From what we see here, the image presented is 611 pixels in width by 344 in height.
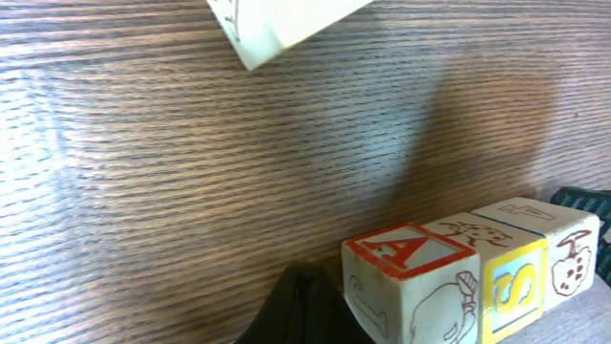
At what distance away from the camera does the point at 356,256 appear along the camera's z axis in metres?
0.094

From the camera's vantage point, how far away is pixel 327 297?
0.071 m

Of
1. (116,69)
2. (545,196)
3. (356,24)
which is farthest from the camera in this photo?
(545,196)

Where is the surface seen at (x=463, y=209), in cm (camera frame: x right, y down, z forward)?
(6.4, 1.5, 12.5)

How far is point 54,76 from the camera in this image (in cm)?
6.8

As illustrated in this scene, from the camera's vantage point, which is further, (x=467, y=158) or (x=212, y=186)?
(x=467, y=158)

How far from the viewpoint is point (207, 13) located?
78 millimetres

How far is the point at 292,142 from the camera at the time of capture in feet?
0.302

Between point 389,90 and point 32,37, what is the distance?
0.307 feet

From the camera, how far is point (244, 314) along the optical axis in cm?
9.4

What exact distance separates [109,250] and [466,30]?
134 millimetres

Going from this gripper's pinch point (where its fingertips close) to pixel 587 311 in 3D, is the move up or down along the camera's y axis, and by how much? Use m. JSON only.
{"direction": "down", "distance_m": 0.048}

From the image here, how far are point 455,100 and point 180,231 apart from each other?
10.4 cm

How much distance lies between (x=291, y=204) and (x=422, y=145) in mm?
53

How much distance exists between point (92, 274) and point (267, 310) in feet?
0.153

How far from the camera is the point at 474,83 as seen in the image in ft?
0.385

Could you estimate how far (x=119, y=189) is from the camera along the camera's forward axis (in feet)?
0.249

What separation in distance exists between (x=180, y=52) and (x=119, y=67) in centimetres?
1.4

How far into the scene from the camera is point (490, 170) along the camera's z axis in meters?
0.128

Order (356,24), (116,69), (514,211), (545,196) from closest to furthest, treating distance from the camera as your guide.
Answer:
(116,69) < (356,24) < (514,211) < (545,196)

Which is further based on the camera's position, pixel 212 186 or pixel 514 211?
pixel 514 211

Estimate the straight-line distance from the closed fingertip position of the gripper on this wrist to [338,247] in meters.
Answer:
0.017

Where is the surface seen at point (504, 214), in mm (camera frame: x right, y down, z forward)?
(77, 16, 119)

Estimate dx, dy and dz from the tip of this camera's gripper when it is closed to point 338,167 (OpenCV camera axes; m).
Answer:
(0.011, -0.035, 0.004)

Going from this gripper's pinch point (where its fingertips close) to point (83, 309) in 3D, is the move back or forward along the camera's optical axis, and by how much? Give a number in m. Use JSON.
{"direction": "back", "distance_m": 0.018}

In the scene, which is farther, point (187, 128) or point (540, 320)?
point (540, 320)

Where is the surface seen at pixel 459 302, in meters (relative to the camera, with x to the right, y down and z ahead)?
(0.043, 0.036, 0.086)
